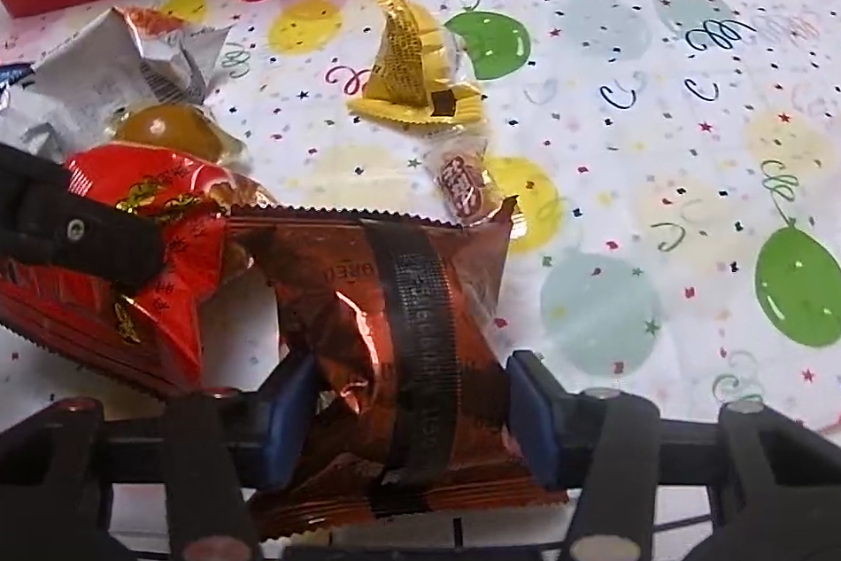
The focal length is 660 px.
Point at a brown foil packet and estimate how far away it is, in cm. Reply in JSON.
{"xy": [385, 296], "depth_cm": 13.2}
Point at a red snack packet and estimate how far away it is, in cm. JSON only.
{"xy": [135, 336], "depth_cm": 16.7}
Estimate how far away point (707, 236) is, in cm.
22.3
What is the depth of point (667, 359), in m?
0.197
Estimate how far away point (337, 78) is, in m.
0.297
